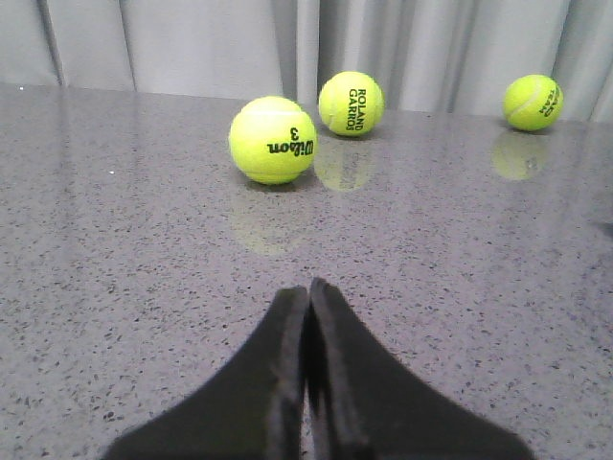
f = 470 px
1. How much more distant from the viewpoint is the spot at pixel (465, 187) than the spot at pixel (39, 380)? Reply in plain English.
About 0.207 metres.
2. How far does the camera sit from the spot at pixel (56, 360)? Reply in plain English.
It's about 0.198 metres away.
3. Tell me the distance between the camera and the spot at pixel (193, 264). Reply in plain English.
The spot at pixel (193, 264) sits about 0.267 metres away.
